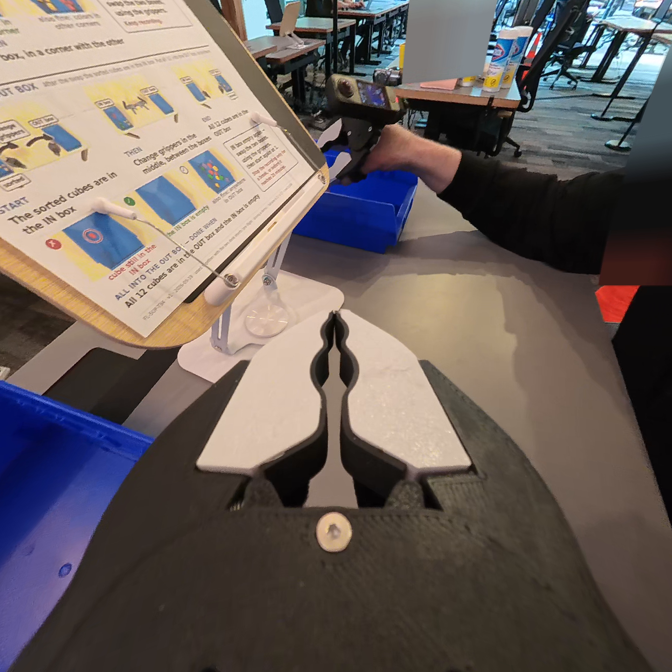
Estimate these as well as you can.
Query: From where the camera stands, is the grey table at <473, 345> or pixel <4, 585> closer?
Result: That's pixel <4, 585>.
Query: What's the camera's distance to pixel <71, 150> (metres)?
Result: Somewhere near 0.182 metres.
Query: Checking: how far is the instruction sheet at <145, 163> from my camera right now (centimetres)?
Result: 21.3 centimetres from the camera.
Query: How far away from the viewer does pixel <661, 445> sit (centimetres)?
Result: I'd estimate 29.9 centimetres.
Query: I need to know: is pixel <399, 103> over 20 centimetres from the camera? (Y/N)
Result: Y.
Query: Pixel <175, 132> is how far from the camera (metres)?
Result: 0.235 metres or so.
